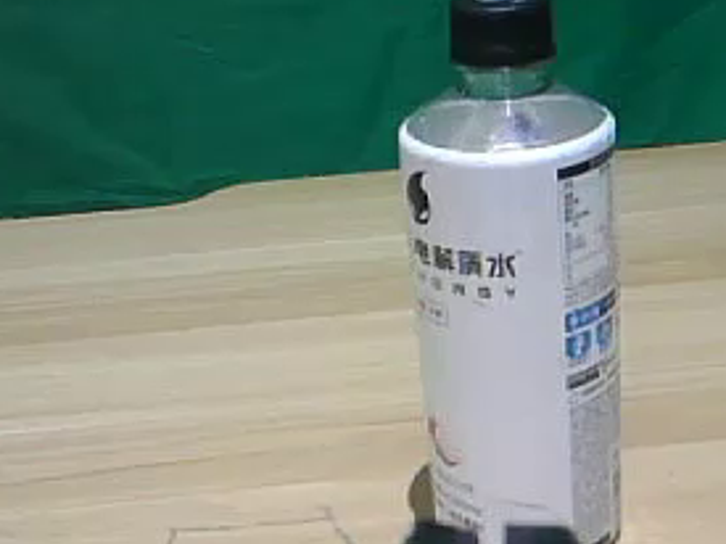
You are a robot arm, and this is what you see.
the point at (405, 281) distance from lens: 65 cm
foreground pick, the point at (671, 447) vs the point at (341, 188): The point at (671, 447)
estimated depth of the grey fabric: Grey fabric not found
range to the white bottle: 38 cm
